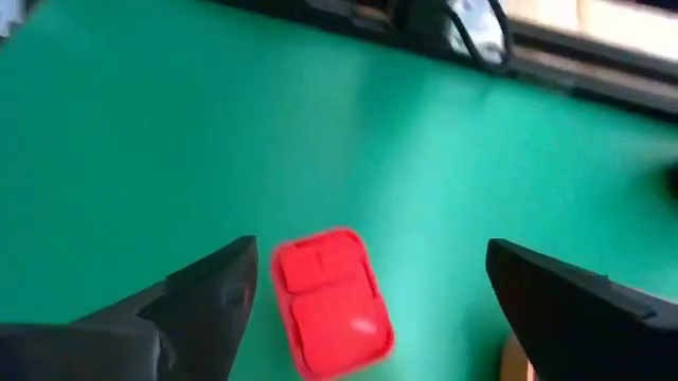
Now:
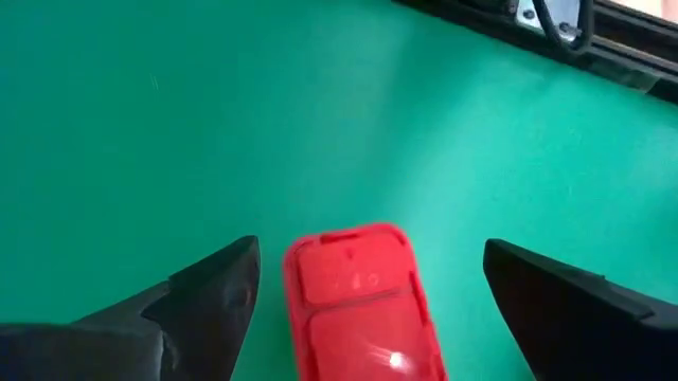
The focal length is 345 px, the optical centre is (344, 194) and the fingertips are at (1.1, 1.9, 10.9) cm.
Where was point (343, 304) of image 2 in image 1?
[317, 287]
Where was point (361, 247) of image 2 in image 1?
[327, 246]
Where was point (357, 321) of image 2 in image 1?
[328, 300]
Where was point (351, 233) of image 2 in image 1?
[318, 236]
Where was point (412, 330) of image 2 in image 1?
[367, 303]
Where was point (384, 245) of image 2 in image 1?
[342, 243]
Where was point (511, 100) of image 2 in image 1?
[456, 110]
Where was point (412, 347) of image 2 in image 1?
[369, 313]
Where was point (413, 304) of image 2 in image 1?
[366, 283]
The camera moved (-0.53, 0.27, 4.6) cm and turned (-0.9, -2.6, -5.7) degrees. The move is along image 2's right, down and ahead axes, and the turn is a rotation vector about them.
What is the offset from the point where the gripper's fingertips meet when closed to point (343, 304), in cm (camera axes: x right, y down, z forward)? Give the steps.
Match in image 1: (317, 287)
Lens distortion: small
With the camera's turn undone = (317, 287) rotated by (0.9, 2.6, 5.7) degrees = (324, 279)
Parallax in y = 279 − 304 = -25 px
Pixels from centre = 279 − 194 = 85 px
Depth = (focal length × move down − pixels from centre × move ahead) / parallax = (345 × 0.27 − 85 × 4.6) / (-25) = (93.15 − 391) / (-25) = -297.85 / (-25) = 11.9 cm
Right of the camera = (x − centre x) × depth / focal length = (343 − 344) × 11.9 / 345 = 0.0 cm
Down from the camera = (y − centre y) × depth / focal length = (304 − 194) × 11.9 / 345 = 3.8 cm
From the fingertips = (right, down, depth) − fingertips = (0.0, 3.8, 11.9) − (1.1, 1.9, 10.9) = (-1.1, 1.9, 1.0) cm
If I closed now, would that point be between the fingertips? no
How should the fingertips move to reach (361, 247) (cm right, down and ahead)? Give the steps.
Match in image 1: (327, 246)
Lens distortion: small, but the shift is too small to rely on once the turn is undone
Estimated depth ≈ 11.8 cm
Right of the camera = (x − centre x) × depth / focal length = (361 − 344) × 11.8 / 345 = 0.6 cm
Down from the camera = (y − centre y) × depth / focal length = (247 − 194) × 11.8 / 345 = 1.8 cm
From the fingertips = (right, down, depth) − fingertips = (0.6, 1.8, 11.8) − (1.1, 1.9, 10.9) = (-0.5, -0.1, 0.9) cm
If I closed now, would that point be between the fingertips? maybe
